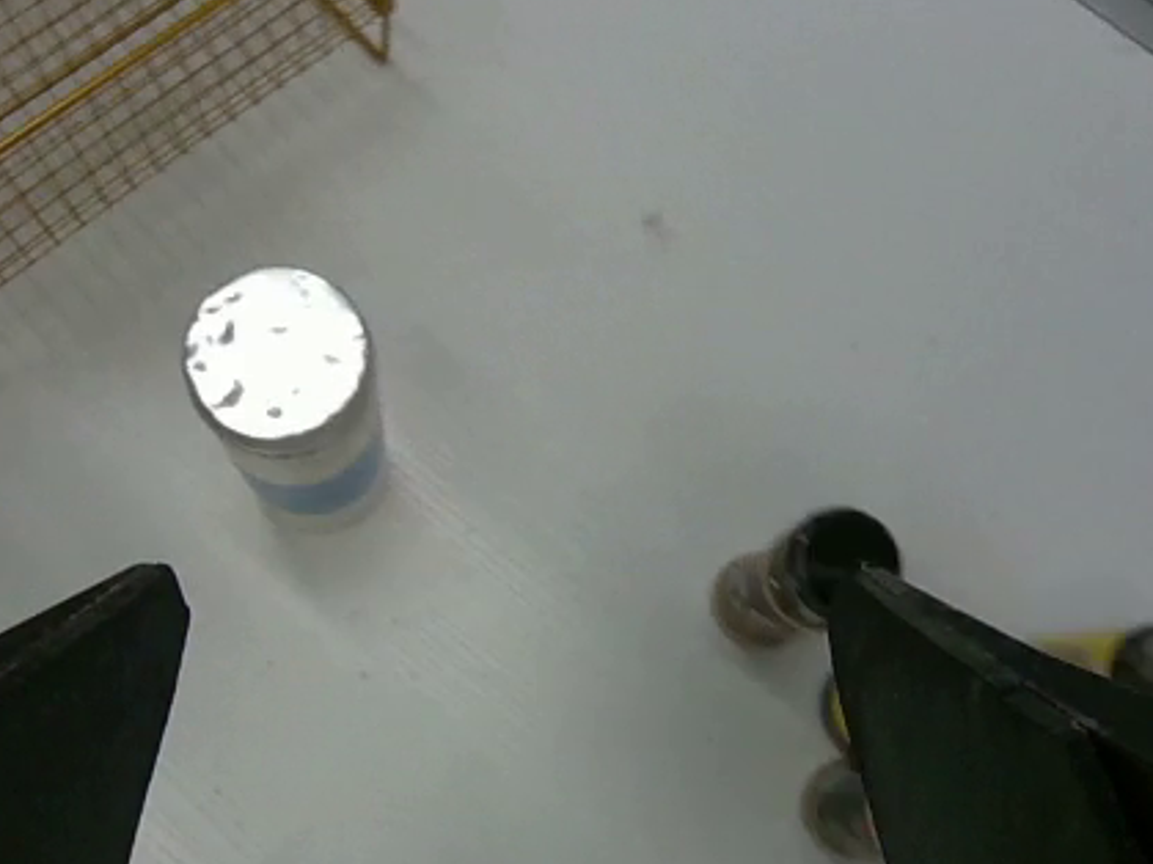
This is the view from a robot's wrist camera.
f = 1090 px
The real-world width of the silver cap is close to 2.2 inches.
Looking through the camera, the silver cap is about 13.0 inches away.
